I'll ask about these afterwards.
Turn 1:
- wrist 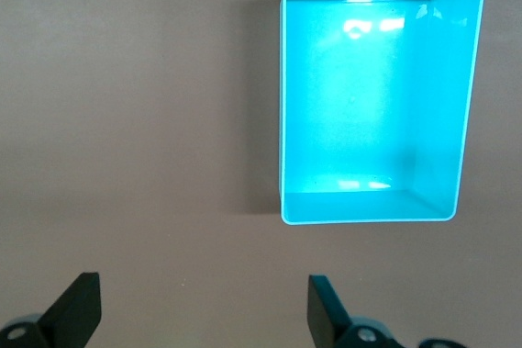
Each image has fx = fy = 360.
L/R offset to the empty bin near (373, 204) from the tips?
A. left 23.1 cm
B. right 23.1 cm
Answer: B
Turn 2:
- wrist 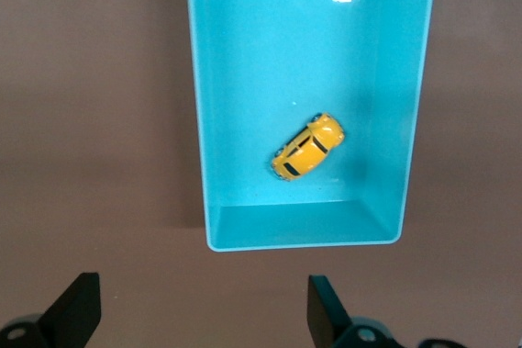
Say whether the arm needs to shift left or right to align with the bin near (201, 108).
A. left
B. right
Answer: A
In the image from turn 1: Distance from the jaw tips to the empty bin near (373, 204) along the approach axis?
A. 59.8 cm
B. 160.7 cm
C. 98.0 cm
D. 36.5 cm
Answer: D
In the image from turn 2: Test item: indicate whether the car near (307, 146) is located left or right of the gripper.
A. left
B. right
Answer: B
